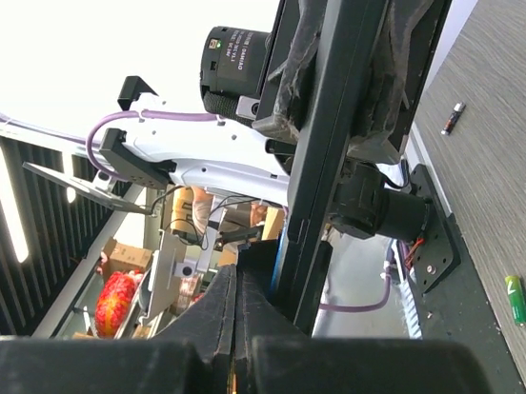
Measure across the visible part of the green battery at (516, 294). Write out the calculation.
Real size ≈ 4.3 cm
Edges: (511, 275), (524, 324)
Size in the image = √((524 − 511)² + (324 − 275)²) = 51 px
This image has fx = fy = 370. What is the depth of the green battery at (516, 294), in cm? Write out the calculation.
Depth = focal length × real size / size in the image = 370 × 4.3 / 51 = 31.2 cm
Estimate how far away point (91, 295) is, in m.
4.362
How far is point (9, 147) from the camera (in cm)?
309.2
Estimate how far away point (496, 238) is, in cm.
35.4
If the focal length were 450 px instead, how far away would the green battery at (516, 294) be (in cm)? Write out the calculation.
Depth = focal length × real size / size in the image = 450 × 4.3 / 51 = 37.9 cm
